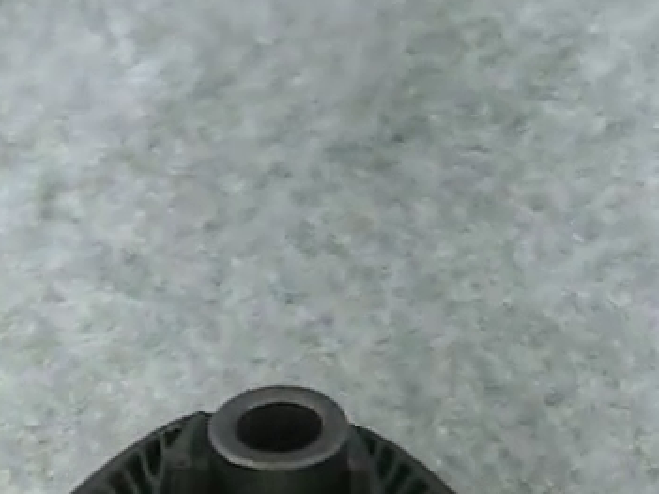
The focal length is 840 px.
Along the viewing direction, how far away is the spot at pixel (635, 10)? 0.253m
What depth would a depth sensor at the camera report for the spot at pixel (179, 395)? 0.251m
distance from camera to the spot at pixel (528, 416)? 0.239m
